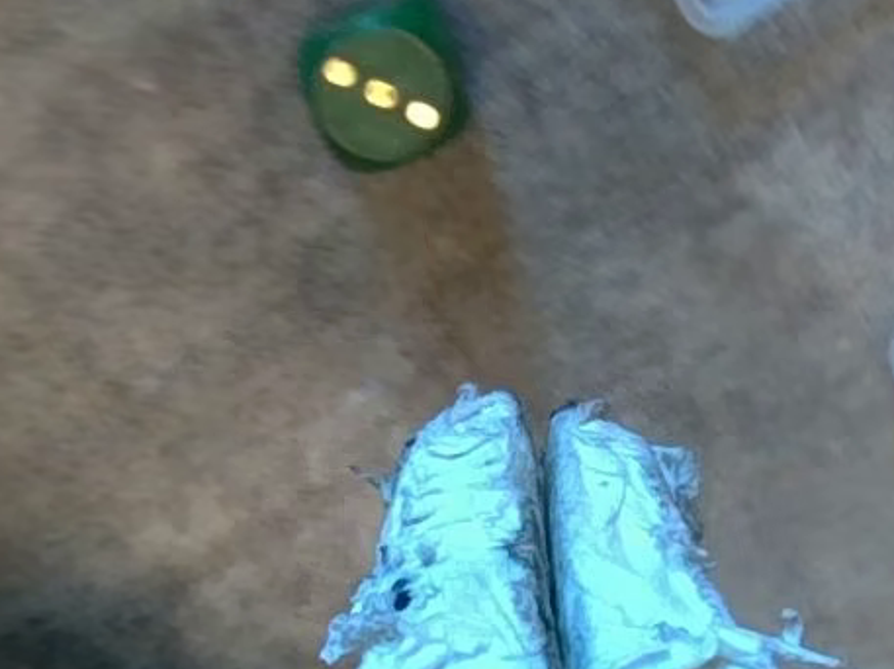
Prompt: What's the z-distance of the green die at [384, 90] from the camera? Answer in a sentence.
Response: The green die at [384, 90] lies at roughly 41.2 centimetres from the camera.

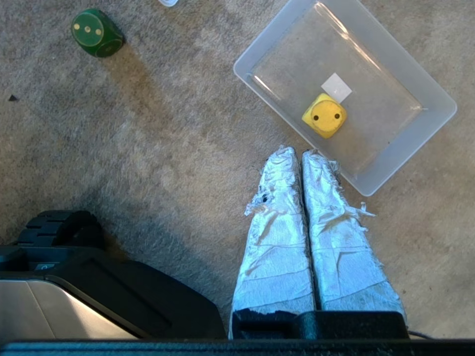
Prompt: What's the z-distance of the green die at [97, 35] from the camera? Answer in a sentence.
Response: The green die at [97, 35] lies at roughly 44.0 centimetres from the camera.

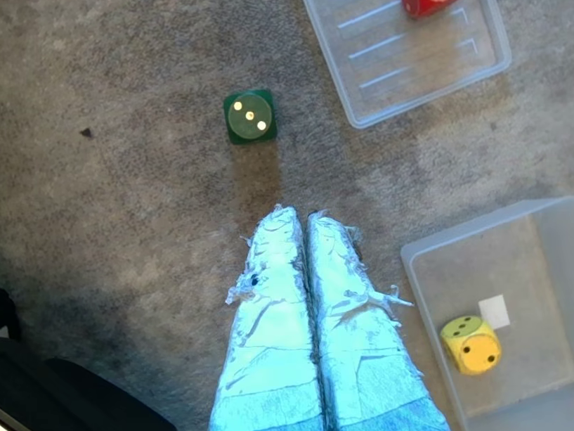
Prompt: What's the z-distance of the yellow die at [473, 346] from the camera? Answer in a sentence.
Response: The yellow die at [473, 346] lies at roughly 49.1 centimetres from the camera.

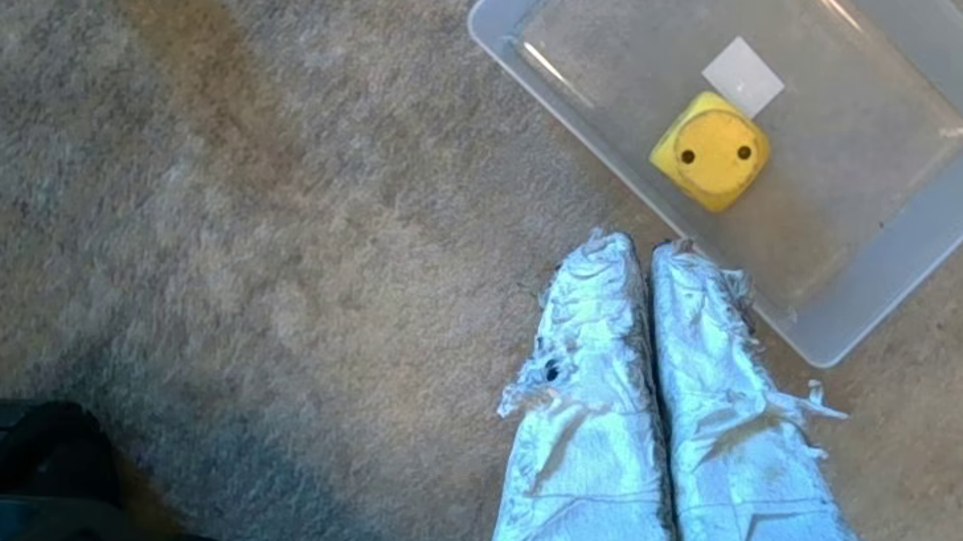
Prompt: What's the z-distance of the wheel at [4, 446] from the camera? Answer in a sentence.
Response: The wheel at [4, 446] lies at roughly 44.3 centimetres from the camera.

